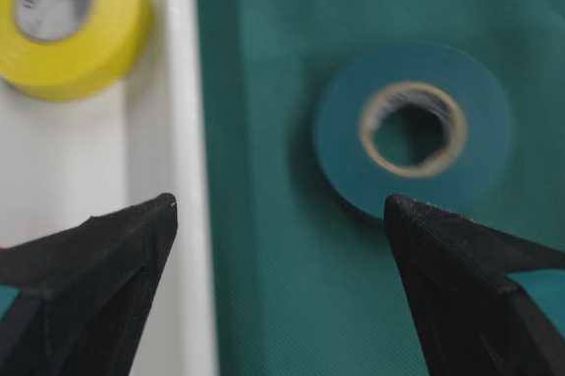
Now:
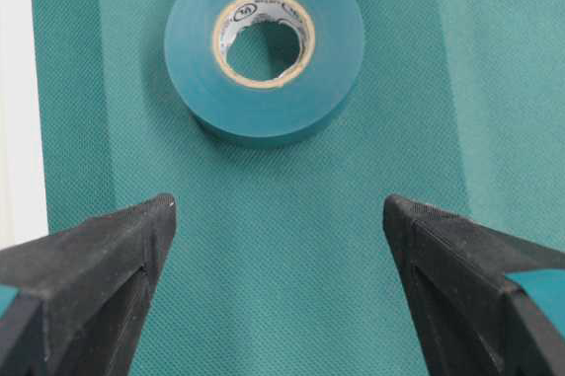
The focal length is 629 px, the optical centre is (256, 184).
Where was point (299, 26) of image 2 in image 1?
[445, 116]
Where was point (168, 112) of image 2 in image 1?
[312, 192]
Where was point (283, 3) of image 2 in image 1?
[431, 93]
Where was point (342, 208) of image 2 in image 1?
hidden
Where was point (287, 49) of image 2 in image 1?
[429, 135]
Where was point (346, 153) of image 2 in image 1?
hidden
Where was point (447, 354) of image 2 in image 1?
on the gripper
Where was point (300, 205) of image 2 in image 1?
hidden
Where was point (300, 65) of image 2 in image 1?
[448, 155]
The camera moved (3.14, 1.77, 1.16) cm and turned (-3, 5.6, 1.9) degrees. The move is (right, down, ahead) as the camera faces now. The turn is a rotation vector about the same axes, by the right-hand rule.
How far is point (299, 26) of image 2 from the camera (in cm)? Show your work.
Same point in image 1: (445, 116)
Lens distortion: small
With the camera's turn undone = (445, 116) rotated by (3, -5.6, -1.9) degrees = (378, 79)
Disparity in x = 378 - 299 = 79 px
Pixels from centre = 378 - 256 = 122 px
Depth = (focal length * move right - pixels from centre * move ahead) / disparity = (629 * 3.14 - 122 * 1.16) / 79 = (1975.06 - 141.52) / 79 = 1833.54 / 79 = 23.2 cm
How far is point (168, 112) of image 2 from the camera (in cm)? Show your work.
Same point in image 1: (312, 192)
Lens distortion: small
With the camera's turn undone = (312, 192) rotated by (3, -5.6, -1.9) degrees = (250, 158)
Disparity in x = 250 - 168 = 82 px
Pixels from centre = 250 - 256 = -6 px
Depth = (focal length * move right - pixels from centre * move ahead) / disparity = (629 * 3.14 - (-6) * 1.16) / 82 = (1975.06 - (-6.96)) / 82 = 1982.02 / 82 = 24.2 cm
